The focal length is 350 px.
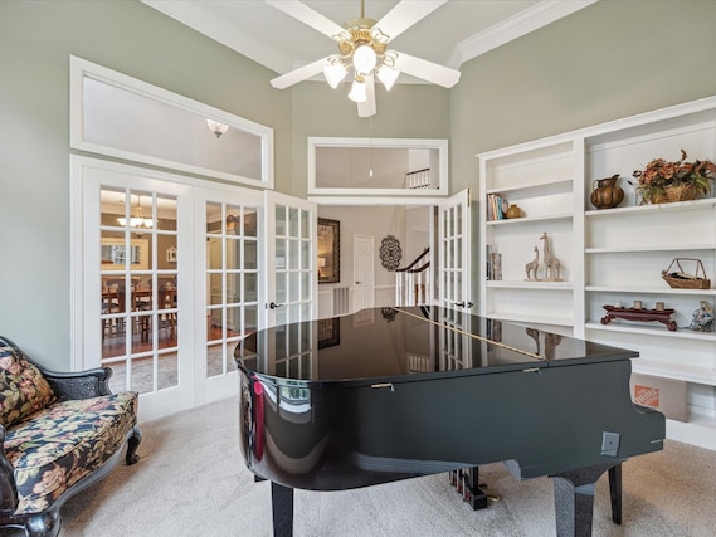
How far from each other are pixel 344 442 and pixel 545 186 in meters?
3.03

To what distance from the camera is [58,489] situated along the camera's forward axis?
5.01ft

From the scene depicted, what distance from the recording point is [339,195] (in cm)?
401

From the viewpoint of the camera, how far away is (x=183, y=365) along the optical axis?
3.09 metres

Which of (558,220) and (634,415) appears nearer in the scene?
(634,415)

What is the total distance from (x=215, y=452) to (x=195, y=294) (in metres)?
1.35

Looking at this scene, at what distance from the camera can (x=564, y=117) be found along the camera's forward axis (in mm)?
3038

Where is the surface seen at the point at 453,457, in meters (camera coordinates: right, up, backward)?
(0.35, -0.69, -1.27)

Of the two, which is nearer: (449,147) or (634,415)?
(634,415)

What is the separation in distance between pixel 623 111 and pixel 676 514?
2697mm

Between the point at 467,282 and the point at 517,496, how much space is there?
198 centimetres

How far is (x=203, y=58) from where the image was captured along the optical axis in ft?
10.7

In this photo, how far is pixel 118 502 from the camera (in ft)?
6.16

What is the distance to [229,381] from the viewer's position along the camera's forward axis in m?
3.43

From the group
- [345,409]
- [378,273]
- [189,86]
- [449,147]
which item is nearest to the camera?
[345,409]

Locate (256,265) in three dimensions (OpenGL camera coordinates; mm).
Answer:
(-1064, 25, -3656)

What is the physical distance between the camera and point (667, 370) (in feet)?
8.30

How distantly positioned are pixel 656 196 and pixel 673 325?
3.09ft

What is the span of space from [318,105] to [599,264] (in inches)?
129

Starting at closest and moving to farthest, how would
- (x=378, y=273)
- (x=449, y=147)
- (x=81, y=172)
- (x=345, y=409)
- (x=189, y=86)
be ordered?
(x=345, y=409)
(x=81, y=172)
(x=189, y=86)
(x=449, y=147)
(x=378, y=273)

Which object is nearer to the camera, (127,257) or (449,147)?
(127,257)

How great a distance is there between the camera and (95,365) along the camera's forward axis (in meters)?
2.59

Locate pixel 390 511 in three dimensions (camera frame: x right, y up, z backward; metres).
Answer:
(0.17, -1.26, -1.81)
